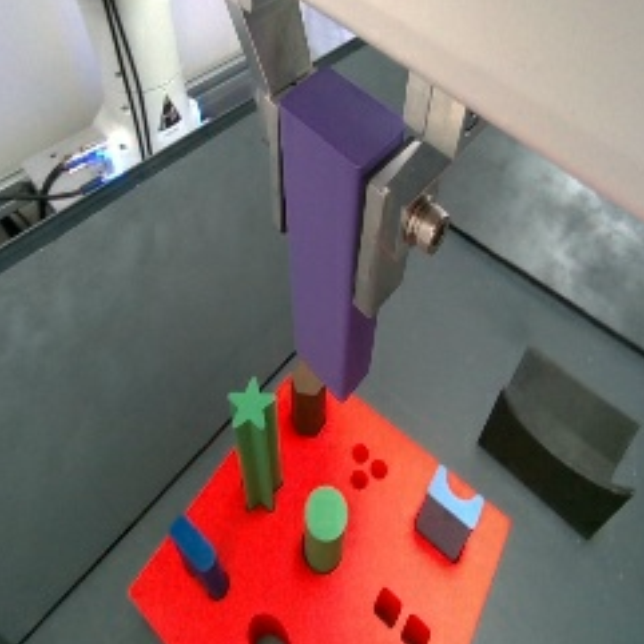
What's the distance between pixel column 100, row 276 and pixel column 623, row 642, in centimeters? I get 52.7 cm.
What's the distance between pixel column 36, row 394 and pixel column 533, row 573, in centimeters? I get 46.7 cm.
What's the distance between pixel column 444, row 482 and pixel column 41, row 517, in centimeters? I get 34.5 cm.
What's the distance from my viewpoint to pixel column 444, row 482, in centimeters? I'd say 32.8 cm.
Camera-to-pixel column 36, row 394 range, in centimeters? 35.2 cm from the camera.
